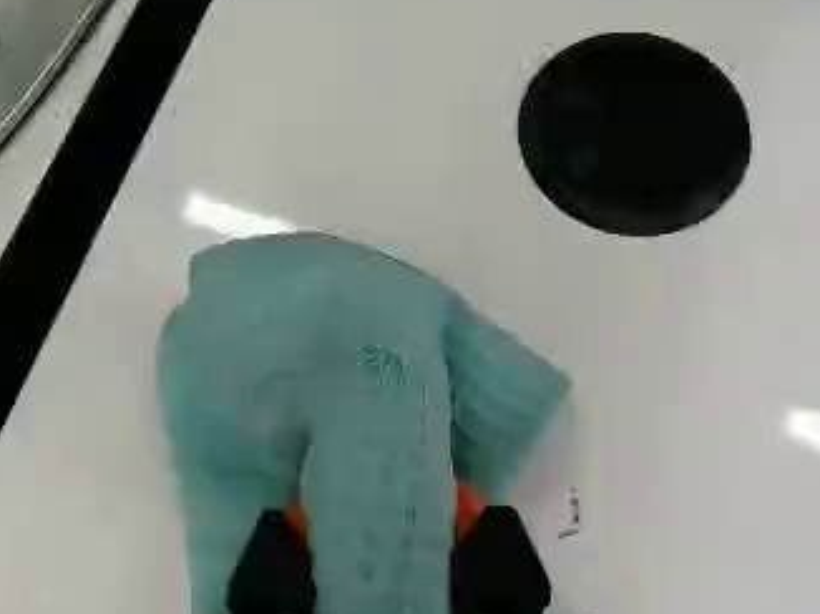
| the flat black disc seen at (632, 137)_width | 9 cm |
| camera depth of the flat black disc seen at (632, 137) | 23 cm |
